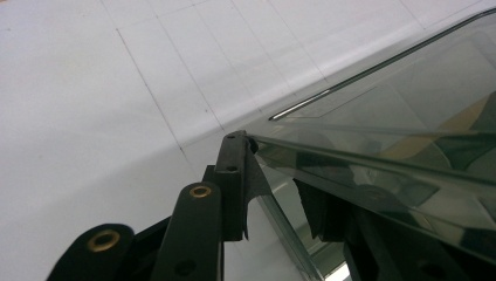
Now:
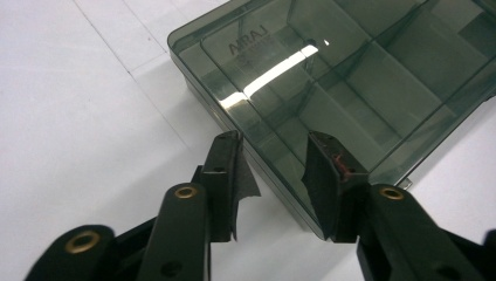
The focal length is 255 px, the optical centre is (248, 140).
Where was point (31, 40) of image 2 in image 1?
[79, 95]
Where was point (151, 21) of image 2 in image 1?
[210, 89]
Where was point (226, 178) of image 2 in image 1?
on the gripper
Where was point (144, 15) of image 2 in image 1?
[203, 81]
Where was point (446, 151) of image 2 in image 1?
out of view
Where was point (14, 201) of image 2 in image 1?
out of view
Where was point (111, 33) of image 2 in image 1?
[166, 97]
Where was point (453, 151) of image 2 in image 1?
out of view
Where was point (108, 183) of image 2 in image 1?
out of view
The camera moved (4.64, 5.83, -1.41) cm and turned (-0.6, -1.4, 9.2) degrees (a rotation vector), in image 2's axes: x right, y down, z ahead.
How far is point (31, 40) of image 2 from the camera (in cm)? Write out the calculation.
In image 1: (79, 95)
Lens distortion: small
With the camera's turn undone = (79, 95) rotated by (0.6, 1.4, -9.2) degrees = (82, 120)
Shift in y = 120 - 40 = 80 px
Pixels from centre = 120 - 140 = -20 px
Depth = (focal length * move down - pixels from centre * move ahead) / shift = (255 * 5.83 - (-20) * (-1.41)) / 80 = (1486.65 - 28.2) / 80 = 1458.45 / 80 = 18.2 cm
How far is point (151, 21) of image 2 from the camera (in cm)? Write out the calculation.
In image 1: (210, 89)
Lens distortion: small
With the camera's turn undone = (210, 89) rotated by (0.6, 1.4, -9.2) degrees = (208, 93)
Shift in y = 93 - 21 = 72 px
Pixels from centre = 93 - 140 = -47 px
Depth = (focal length * move down - pixels from centre * move ahead) / shift = (255 * 5.83 - (-47) * (-1.41)) / 72 = (1486.65 - 66.27) / 72 = 1420.38 / 72 = 19.7 cm
